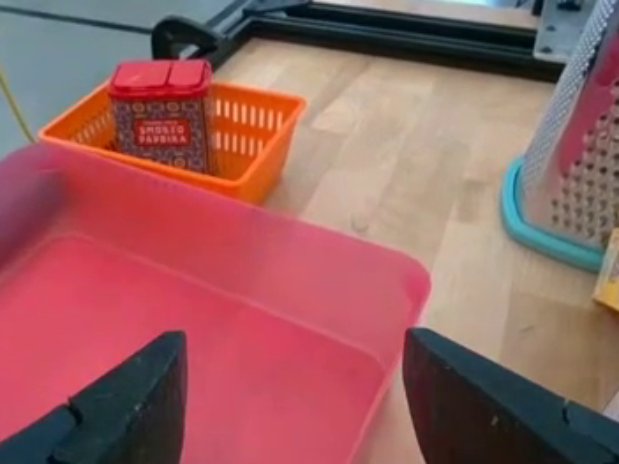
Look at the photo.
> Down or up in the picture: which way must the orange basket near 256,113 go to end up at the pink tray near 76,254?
down
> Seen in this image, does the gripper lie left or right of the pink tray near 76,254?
right
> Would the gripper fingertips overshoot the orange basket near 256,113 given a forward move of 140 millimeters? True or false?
False
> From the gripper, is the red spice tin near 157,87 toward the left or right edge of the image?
left
